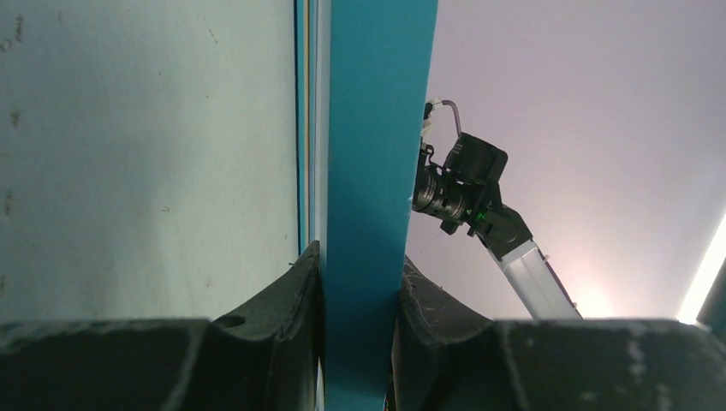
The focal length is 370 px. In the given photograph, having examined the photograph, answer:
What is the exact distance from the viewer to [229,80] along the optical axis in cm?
17.4

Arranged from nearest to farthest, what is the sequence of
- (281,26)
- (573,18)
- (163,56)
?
(163,56) → (281,26) → (573,18)

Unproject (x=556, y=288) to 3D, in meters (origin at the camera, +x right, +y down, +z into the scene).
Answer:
(0.268, 0.114, 0.514)

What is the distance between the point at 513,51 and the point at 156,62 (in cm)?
73.4

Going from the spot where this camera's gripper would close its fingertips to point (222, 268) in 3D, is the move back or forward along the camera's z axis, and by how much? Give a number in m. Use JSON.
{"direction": "forward", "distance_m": 0.030}

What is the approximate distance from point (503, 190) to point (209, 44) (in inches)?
29.77

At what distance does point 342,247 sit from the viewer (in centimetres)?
8.5

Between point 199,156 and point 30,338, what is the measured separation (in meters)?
0.121

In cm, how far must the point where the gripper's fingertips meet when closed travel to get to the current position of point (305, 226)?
28.5

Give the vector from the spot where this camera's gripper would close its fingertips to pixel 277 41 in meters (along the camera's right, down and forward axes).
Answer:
(-0.064, -0.142, 0.126)

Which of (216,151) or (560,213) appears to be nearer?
(216,151)

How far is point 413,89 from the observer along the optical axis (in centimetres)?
7.1

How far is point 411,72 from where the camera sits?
0.226 ft

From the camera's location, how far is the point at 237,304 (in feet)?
0.687

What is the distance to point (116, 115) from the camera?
9.2cm

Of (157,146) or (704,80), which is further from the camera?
(704,80)

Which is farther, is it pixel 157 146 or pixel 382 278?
pixel 157 146

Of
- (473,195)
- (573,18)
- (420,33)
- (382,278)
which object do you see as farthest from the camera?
(573,18)

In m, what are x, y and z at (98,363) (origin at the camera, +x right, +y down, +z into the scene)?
(-0.023, 0.014, 0.032)

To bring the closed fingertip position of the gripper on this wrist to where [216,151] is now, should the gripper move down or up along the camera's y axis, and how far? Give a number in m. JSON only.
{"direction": "up", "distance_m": 0.042}

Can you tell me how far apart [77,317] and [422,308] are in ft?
0.255

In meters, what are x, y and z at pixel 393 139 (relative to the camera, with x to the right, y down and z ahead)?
(0.006, -0.014, 0.075)

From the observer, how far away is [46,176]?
72mm

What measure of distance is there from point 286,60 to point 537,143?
632mm

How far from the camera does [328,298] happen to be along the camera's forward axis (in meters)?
0.091

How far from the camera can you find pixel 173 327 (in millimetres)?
34

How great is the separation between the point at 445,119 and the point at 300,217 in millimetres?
444
